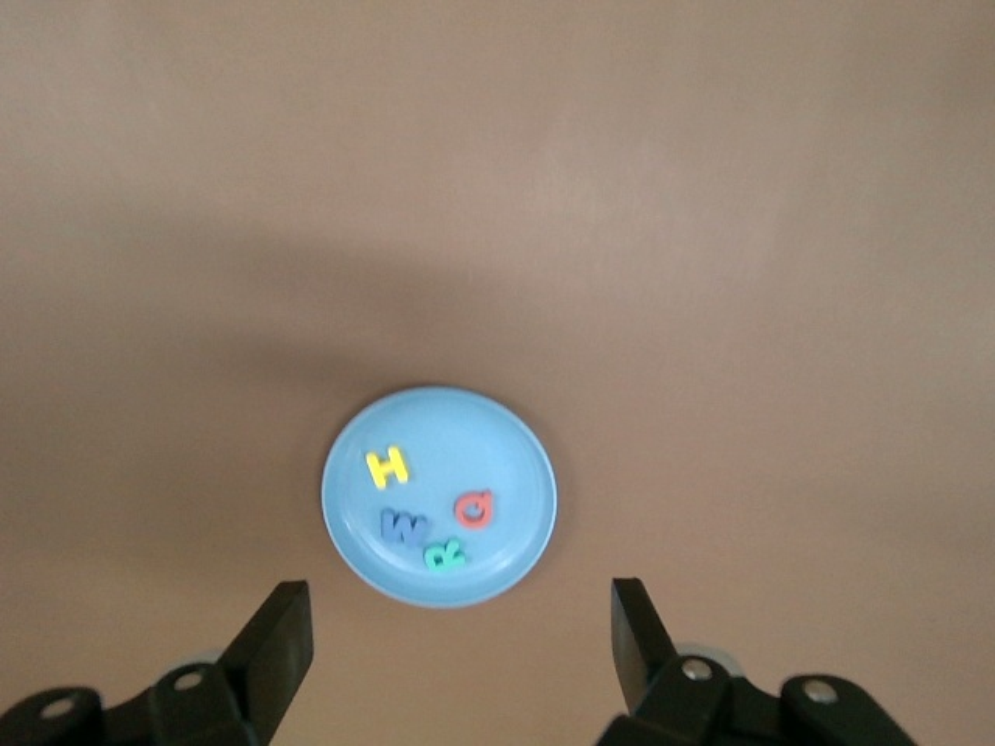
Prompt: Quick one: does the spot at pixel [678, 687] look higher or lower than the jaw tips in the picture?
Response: lower

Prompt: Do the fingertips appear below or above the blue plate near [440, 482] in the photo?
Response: below

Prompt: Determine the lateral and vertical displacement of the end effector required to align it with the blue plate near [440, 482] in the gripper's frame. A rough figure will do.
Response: left by 38 mm and down by 74 mm

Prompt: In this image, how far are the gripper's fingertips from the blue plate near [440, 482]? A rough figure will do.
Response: approx. 360 mm

